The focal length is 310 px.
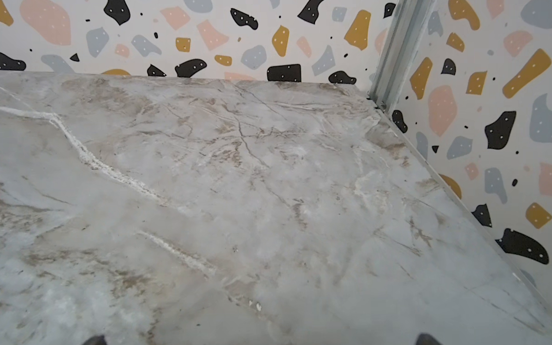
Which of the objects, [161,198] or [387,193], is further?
[387,193]

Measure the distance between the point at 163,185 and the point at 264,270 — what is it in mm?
120

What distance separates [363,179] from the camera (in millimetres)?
323

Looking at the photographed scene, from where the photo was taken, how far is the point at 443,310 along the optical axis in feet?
0.732

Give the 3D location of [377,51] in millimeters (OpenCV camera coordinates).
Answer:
(161, -179, 503)

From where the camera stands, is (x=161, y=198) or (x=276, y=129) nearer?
(x=161, y=198)

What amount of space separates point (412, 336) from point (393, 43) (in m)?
0.405

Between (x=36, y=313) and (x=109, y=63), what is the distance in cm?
35.7

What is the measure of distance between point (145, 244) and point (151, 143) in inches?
4.93

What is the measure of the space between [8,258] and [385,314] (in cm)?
25.7

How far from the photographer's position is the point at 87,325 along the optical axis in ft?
0.583

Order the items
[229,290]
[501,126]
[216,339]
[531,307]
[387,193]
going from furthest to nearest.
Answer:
[501,126] > [387,193] > [531,307] > [229,290] > [216,339]

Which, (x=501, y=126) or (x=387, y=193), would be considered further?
(x=501, y=126)

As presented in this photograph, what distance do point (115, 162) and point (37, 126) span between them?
0.346 feet

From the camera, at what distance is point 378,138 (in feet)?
1.284

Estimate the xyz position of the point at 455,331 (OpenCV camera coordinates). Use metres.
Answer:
(0.119, 0.099, 0.212)

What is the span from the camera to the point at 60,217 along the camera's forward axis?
9.12 inches

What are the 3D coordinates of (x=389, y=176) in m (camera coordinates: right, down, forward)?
(0.118, 0.004, 0.333)

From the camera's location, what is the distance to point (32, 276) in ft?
0.636

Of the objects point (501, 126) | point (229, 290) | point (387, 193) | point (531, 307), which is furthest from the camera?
point (501, 126)

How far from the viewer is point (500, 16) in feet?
1.161

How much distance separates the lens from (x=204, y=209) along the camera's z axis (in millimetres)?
261

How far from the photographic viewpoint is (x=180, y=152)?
1.033 feet
